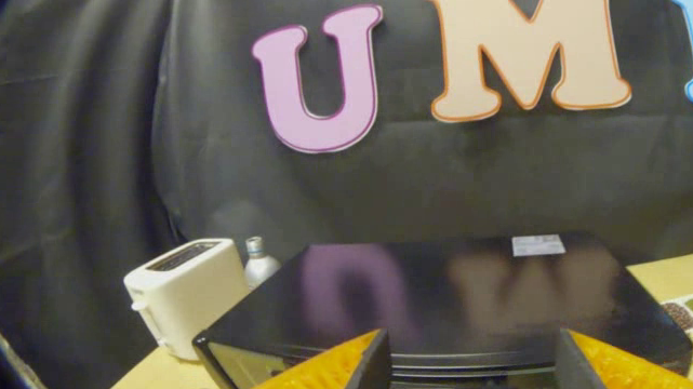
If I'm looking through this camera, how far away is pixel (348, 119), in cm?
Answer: 64.6
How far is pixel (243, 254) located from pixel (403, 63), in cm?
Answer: 60.7
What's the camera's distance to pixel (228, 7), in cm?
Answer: 71.8
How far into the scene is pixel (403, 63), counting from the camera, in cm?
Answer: 57.6
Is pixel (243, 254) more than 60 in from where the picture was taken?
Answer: no
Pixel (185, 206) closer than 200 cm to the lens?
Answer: yes
